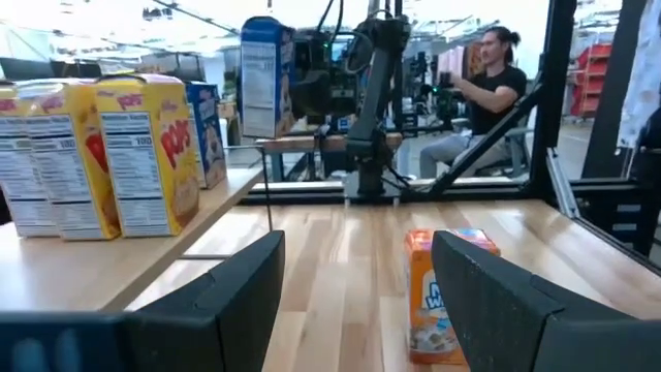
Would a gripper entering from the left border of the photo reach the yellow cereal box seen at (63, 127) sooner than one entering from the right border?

yes

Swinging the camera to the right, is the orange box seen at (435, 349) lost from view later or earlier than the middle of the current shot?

later

